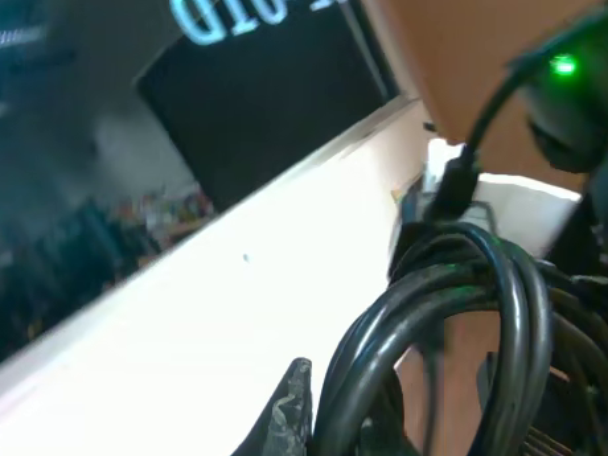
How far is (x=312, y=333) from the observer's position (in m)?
0.648

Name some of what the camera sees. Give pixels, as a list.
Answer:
- green light (562, 66)
- cables (514, 341)

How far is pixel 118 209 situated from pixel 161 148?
0.103 meters

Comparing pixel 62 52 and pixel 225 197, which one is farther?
pixel 225 197

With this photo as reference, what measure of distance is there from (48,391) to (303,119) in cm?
54.7

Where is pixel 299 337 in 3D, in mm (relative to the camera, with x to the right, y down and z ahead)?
(-6, 161, 631)

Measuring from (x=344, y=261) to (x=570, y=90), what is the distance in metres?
0.543

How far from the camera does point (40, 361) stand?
1.496 ft

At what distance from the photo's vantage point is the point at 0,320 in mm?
465

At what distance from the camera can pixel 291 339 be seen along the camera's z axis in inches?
24.47

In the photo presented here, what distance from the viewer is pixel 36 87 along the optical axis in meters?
0.517

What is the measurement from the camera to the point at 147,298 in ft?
1.707

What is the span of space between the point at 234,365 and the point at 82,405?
175 millimetres

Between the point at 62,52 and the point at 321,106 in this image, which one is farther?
the point at 321,106

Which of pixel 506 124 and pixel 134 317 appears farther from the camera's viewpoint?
pixel 506 124

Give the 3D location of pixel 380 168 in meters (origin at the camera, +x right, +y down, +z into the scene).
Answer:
(0.145, -0.112, 0.805)

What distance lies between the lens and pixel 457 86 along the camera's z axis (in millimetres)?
882

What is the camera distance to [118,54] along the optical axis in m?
0.579
